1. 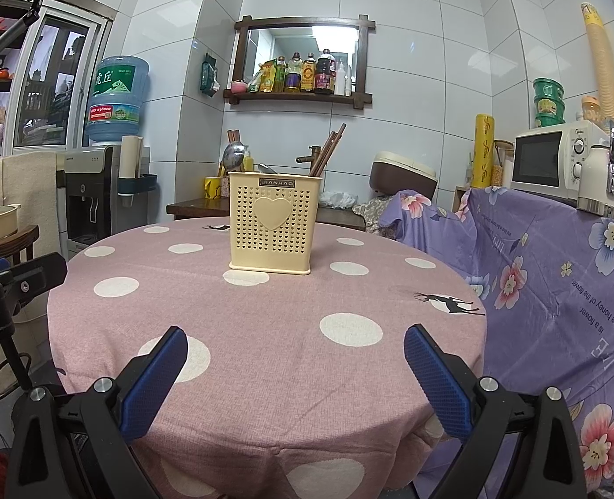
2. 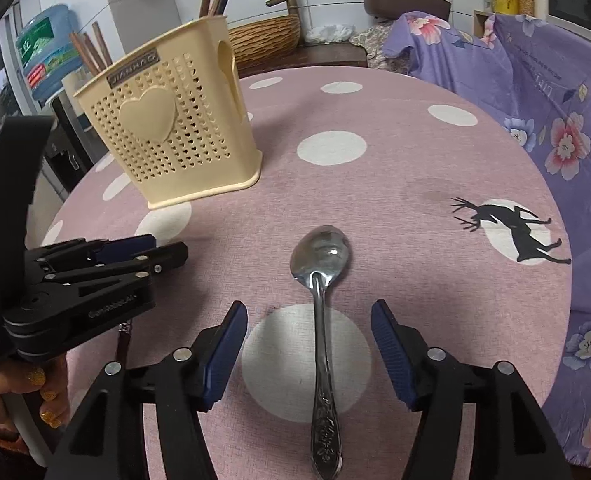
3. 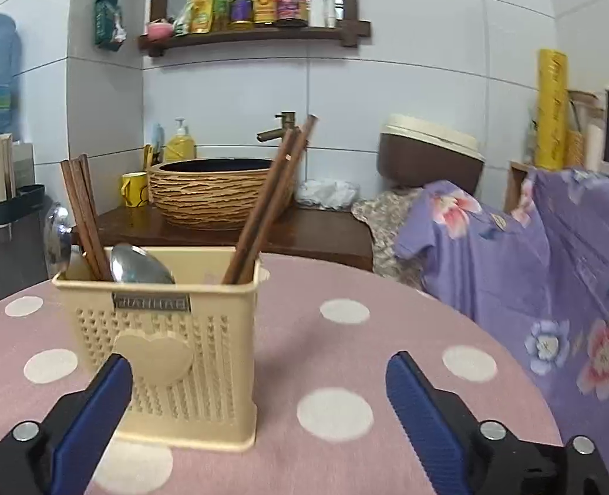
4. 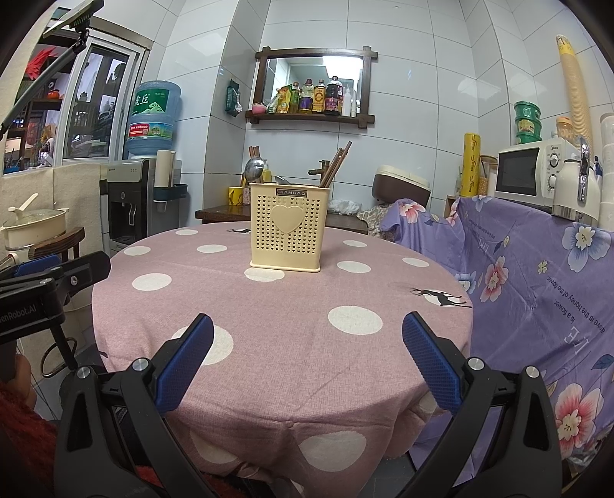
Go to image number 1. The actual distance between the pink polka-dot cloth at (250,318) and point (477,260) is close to 0.905 m.
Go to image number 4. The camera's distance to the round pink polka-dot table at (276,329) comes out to 0.258 m.
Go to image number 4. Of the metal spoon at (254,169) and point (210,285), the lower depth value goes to point (210,285).
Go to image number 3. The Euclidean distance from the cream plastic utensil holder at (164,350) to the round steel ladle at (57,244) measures 0.108 m.
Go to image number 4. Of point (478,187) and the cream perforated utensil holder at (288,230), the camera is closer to the cream perforated utensil holder at (288,230).
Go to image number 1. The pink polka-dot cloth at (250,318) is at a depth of 0.294 m.
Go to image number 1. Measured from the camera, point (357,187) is 1.333 m away.
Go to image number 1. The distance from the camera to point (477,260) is 0.869 m.
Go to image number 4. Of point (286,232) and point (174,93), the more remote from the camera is point (174,93).
